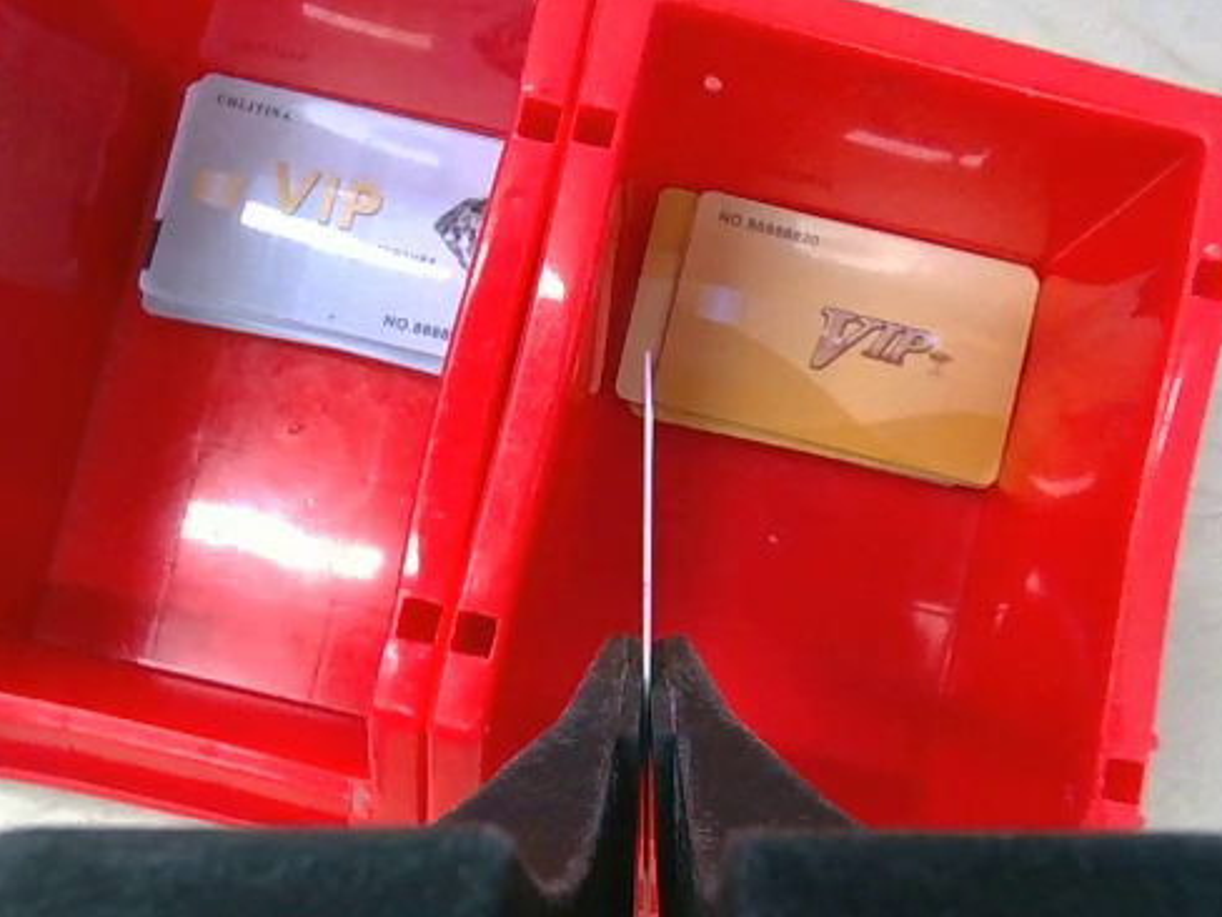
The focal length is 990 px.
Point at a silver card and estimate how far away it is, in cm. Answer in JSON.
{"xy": [324, 214], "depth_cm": 23.3}
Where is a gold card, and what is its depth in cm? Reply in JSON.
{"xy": [855, 339], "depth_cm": 23.6}
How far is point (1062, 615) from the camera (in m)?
0.190
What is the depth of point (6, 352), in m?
0.202
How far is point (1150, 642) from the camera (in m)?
0.169
